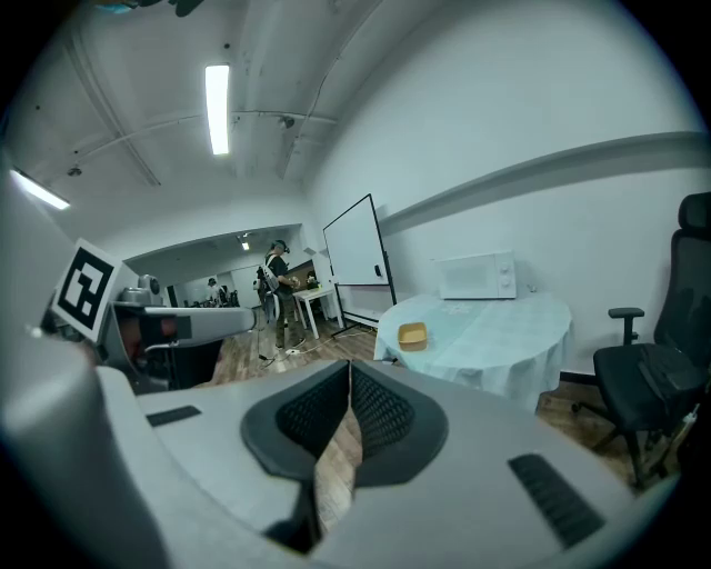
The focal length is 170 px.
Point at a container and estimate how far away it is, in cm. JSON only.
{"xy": [412, 337], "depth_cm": 67.5}
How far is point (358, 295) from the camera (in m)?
2.64
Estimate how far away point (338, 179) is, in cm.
207.4
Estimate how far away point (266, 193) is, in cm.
274.9
